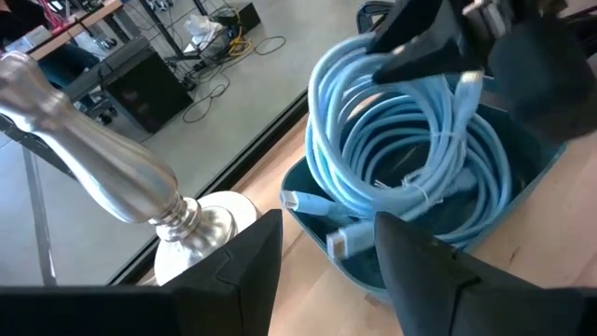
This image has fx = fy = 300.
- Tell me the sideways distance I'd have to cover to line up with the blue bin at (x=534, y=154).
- right: 0.185 m
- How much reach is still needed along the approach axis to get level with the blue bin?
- about 0.145 m
